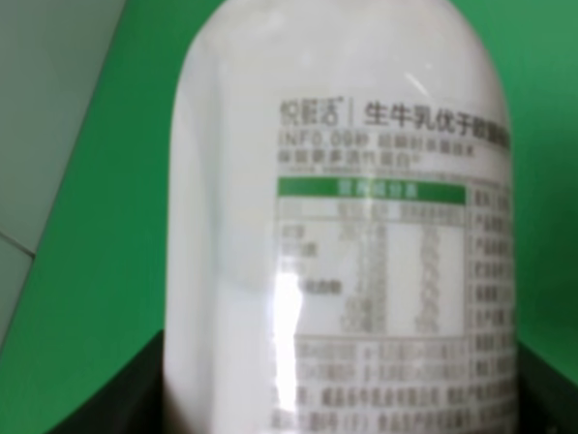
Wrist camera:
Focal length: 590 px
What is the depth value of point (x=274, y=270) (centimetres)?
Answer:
6.9 centimetres
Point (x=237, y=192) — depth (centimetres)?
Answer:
7.3 centimetres
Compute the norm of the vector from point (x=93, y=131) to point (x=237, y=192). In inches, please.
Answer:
19.8 inches
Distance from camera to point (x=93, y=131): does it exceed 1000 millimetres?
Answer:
No
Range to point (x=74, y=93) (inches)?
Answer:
20.2 inches
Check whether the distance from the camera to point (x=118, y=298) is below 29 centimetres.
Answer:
No
